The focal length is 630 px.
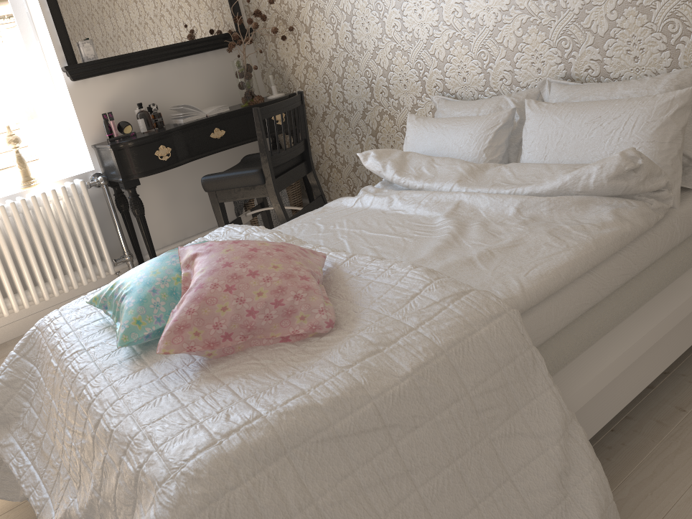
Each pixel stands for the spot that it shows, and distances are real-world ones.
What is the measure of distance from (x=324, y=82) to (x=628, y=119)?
1.92 metres

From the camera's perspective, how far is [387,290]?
1.36 metres

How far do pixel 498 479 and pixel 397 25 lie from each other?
214cm

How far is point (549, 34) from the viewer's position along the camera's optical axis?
217 cm

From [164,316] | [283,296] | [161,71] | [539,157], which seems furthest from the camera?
[161,71]

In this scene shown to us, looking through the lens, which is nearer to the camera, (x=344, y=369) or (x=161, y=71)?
(x=344, y=369)

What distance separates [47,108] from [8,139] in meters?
0.34

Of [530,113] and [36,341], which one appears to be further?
[530,113]

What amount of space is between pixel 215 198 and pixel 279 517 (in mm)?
2198

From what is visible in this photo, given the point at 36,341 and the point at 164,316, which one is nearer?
the point at 164,316

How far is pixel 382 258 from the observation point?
1.54 meters

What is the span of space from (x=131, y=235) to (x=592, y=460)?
2.82m

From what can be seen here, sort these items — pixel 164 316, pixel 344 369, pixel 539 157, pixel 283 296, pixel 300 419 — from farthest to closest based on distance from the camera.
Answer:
pixel 539 157 > pixel 164 316 > pixel 283 296 > pixel 344 369 > pixel 300 419

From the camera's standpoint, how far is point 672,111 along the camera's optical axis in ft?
5.46

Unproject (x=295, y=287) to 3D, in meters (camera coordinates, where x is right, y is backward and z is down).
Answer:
(-0.10, -1.30, 0.06)

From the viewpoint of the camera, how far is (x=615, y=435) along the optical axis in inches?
62.4

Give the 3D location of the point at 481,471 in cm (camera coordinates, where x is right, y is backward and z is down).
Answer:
(23, -113, 36)

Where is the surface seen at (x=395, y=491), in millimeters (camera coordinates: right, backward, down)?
(79, -1066, 372)

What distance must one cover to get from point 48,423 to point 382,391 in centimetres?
94

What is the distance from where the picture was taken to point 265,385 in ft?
3.77

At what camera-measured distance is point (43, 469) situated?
153cm

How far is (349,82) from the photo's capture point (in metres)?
3.17

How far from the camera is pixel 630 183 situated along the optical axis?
61.9 inches
